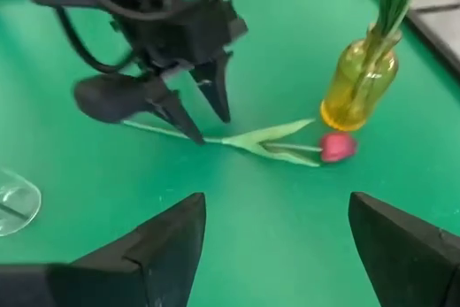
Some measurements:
### Swinging the camera right or left would put the bud farther from the centre of view. Which is it?
Options: right | left
left

### A horizontal line sweeps up the photo from the bottom edge. Which of the bud or the yellow vase does it touch first?
Options: the bud | the yellow vase
the bud

